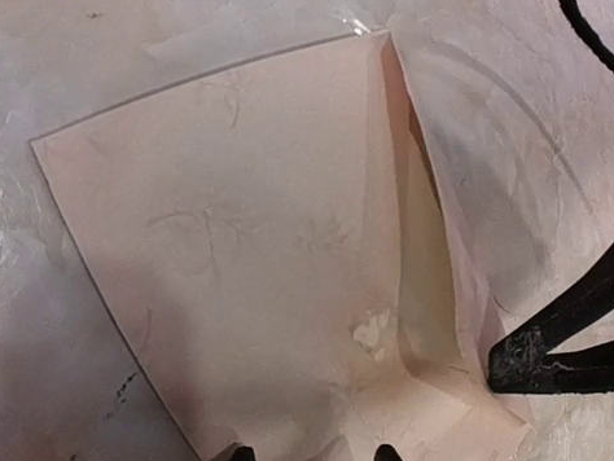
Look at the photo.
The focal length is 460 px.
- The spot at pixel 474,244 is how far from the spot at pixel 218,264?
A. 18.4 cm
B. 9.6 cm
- B
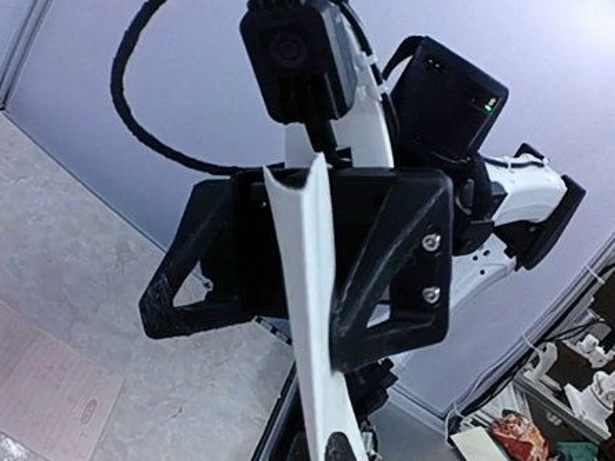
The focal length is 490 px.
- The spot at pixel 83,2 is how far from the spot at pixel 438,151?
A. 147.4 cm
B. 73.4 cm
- B
